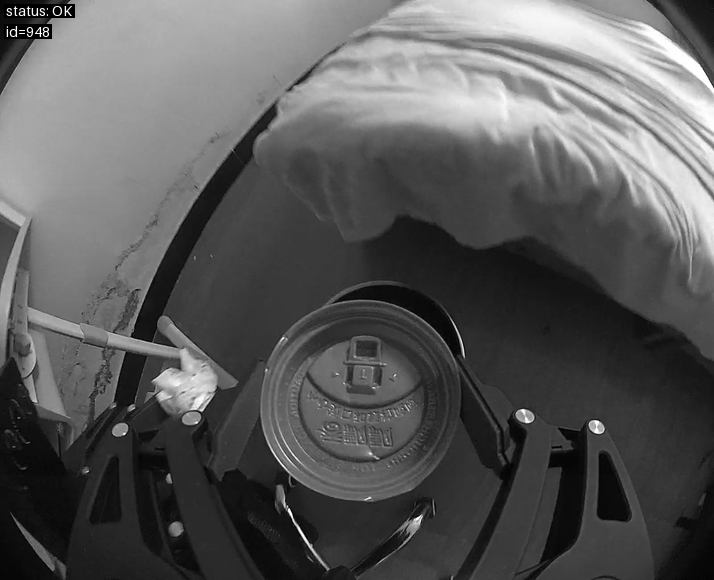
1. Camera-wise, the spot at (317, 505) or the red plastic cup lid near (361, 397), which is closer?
The red plastic cup lid near (361, 397)
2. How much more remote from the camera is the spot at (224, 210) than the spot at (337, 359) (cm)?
About 80.8 centimetres
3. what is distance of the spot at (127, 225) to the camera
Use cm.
About 63.2 centimetres
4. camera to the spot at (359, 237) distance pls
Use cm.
About 46.4 centimetres
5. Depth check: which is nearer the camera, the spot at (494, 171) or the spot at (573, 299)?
The spot at (494, 171)
